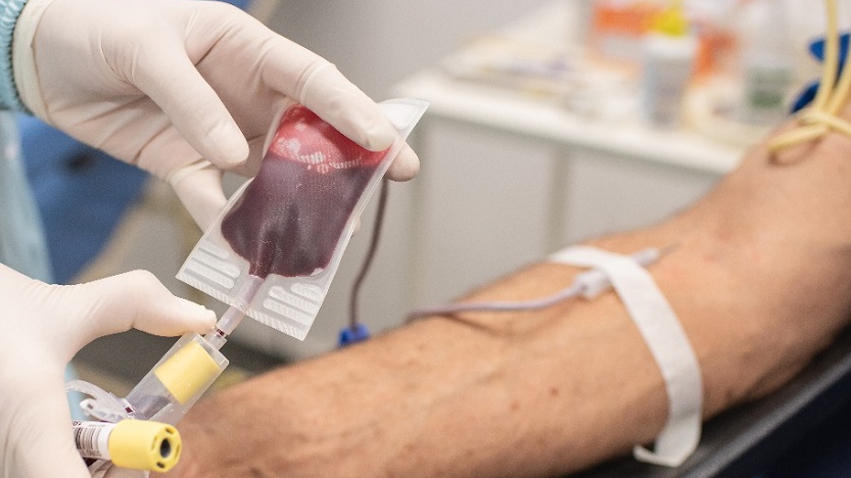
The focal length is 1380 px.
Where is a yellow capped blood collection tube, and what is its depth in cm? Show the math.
Location: (129, 443)
Edges: (75, 435), (182, 449)
Span in pixels = √((182 - 75)² + (449 - 435)²) = 108 px
Actual span ≈ 4.1 cm
Distance from the camera = focal length × actual span / span in pixels = 1380 × 4.1 / 108 = 52.4 cm
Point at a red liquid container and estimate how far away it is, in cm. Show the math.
Location: (299, 197)
Edges: (254, 276), (337, 132)
Span in pixels = √((337 - 254)² + (276 - 132)²) = 166 px
Actual span ≈ 7.1 cm
Distance from the camera = focal length × actual span / span in pixels = 1380 × 7.1 / 166 = 59.0 cm
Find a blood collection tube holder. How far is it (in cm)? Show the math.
Location: (178, 379)
Edges: (136, 417), (223, 336)
Span in pixels = √((223 - 136)² + (417 - 336)²) = 119 px
Actual span ≈ 4.9 cm
Distance from the camera = focal length × actual span / span in pixels = 1380 × 4.9 / 119 = 56.8 cm
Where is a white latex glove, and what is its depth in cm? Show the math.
Location: (178, 85)
Edges: (13, 46), (415, 156)
Span in pixels = √((415 - 13)² + (156 - 46)²) = 417 px
Actual span ≈ 19.2 cm
Distance from the camera = focal length × actual span / span in pixels = 1380 × 19.2 / 417 = 63.5 cm
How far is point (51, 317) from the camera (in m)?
0.566
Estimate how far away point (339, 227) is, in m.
0.583
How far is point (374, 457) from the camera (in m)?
0.696
